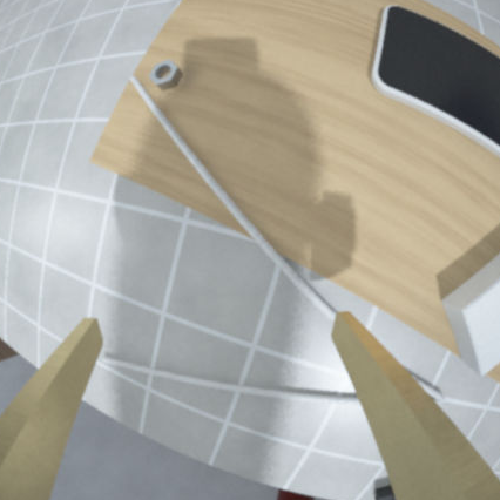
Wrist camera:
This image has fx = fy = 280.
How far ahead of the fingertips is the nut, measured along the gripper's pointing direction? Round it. about 4in
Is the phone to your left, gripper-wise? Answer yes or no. no
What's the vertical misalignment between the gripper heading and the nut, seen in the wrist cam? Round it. up: 4in
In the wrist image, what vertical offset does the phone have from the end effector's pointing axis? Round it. up: 4in
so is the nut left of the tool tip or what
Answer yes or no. yes
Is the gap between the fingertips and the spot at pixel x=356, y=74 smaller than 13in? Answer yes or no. yes
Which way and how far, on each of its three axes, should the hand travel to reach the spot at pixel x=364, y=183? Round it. right: 3in, up: 2in, forward: 2in
